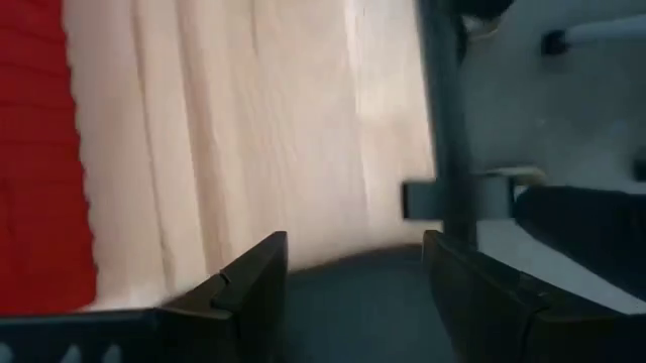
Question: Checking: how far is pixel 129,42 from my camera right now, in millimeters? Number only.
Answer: 290

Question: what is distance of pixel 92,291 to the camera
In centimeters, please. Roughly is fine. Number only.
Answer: 31

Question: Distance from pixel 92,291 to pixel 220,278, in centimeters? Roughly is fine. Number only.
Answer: 32

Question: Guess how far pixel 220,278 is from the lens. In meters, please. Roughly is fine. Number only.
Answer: 0.07

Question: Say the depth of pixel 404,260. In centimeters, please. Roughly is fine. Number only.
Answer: 19

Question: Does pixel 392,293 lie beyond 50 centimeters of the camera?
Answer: No.

